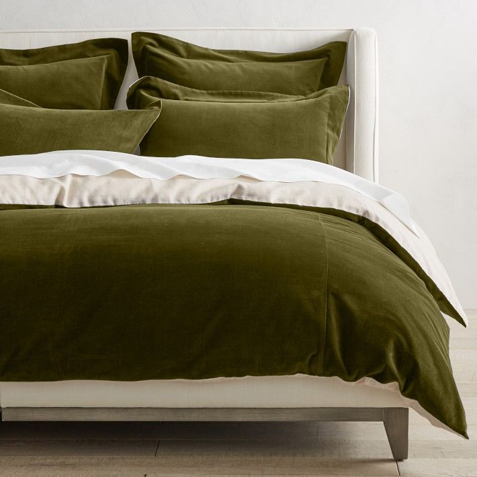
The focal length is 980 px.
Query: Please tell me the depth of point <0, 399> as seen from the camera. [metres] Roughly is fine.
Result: 2.68
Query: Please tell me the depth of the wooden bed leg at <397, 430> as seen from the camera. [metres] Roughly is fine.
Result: 2.72
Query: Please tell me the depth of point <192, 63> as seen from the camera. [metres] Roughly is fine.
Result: 4.23
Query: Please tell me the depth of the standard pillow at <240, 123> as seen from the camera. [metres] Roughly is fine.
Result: 3.95
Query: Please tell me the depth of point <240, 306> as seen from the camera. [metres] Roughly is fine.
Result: 2.56
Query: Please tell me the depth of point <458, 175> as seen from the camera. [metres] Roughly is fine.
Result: 4.59
